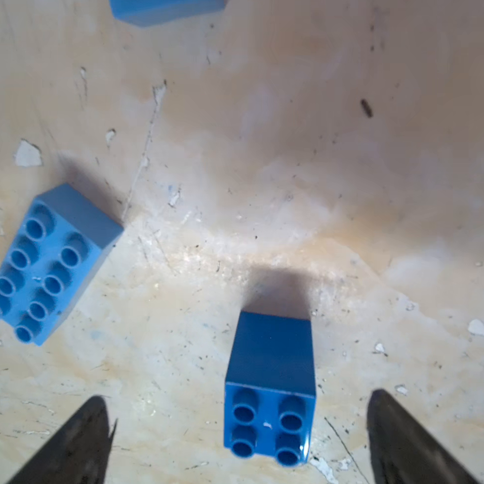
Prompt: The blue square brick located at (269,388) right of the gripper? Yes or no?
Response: yes

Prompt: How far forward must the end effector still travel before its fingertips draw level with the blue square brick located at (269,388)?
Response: 17 mm

